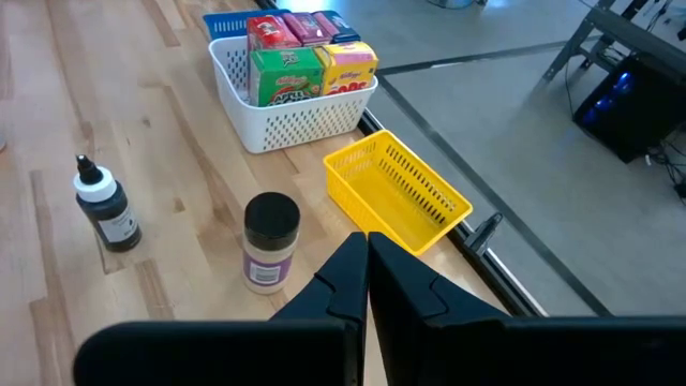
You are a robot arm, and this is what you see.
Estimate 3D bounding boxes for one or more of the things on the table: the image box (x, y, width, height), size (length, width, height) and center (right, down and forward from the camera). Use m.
- spice jar with black lid: [243, 192, 57, 102], [0.044, 0.042, 0.109], [-0.067, 0.053, 0.318] m
- black glue bottle: [73, 154, 68, 98], [0.034, 0.029, 0.104], [-0.205, 0.021, 0.307] m

